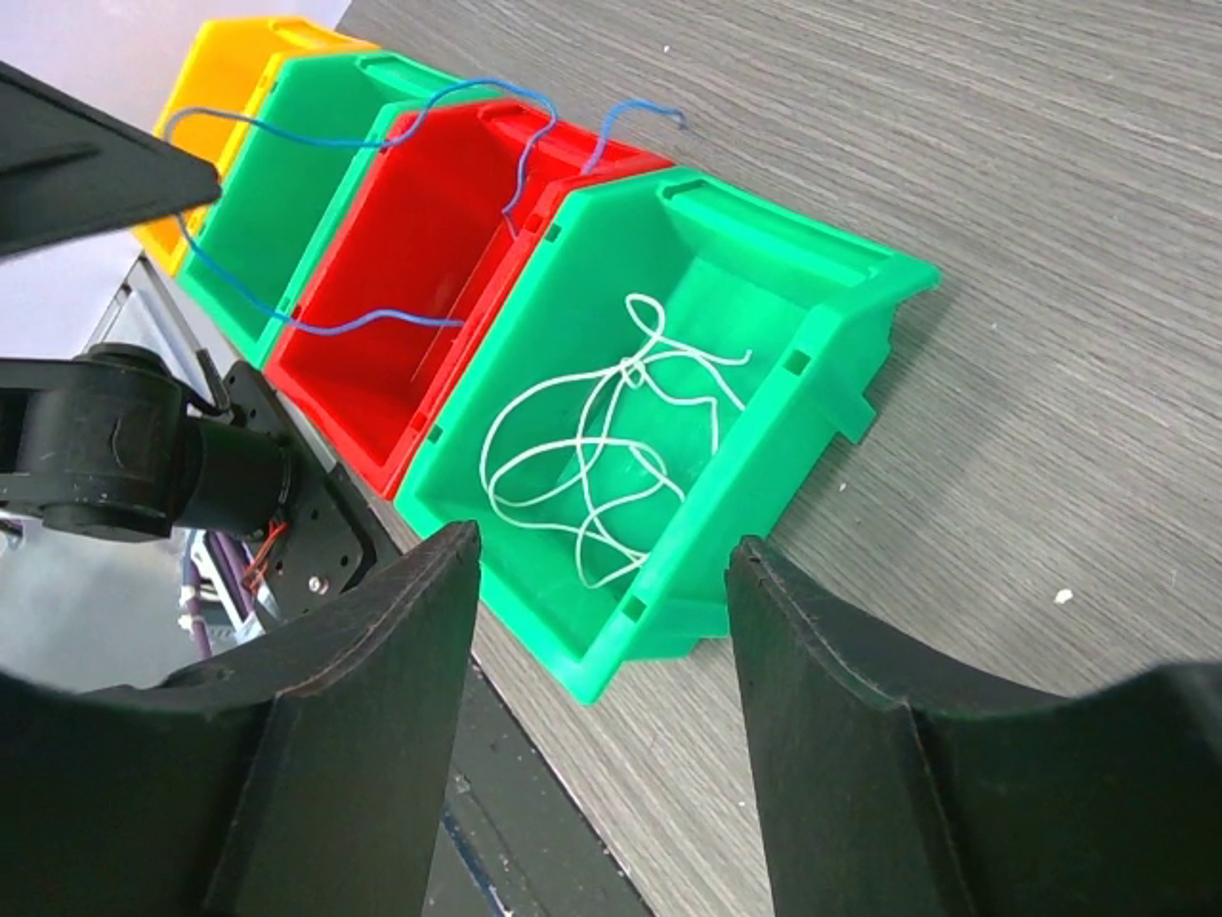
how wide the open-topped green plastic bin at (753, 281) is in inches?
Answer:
5.0
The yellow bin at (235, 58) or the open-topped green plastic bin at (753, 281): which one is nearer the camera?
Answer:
open-topped green plastic bin
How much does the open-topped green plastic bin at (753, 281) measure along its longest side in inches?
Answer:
7.2
